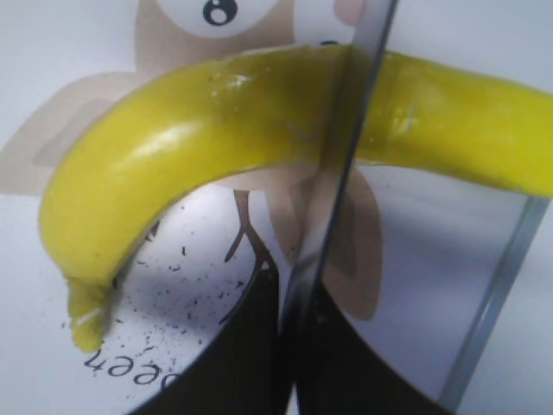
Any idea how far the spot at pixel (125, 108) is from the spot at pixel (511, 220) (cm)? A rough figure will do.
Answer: 14 cm
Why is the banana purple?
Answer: It's yellow, not purple.
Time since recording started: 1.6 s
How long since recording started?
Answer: Recording started 1.6 s ago.
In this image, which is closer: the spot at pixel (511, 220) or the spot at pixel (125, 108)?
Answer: The spot at pixel (125, 108)
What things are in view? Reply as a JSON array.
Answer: ["banana", "white surface with a cartoon print", "dark gripper part", "clear panel with grey edges"]
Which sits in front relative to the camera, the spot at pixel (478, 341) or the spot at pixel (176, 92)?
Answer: The spot at pixel (176, 92)
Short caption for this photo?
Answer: Banana on a cartoon-printed surface, seen past a gripper
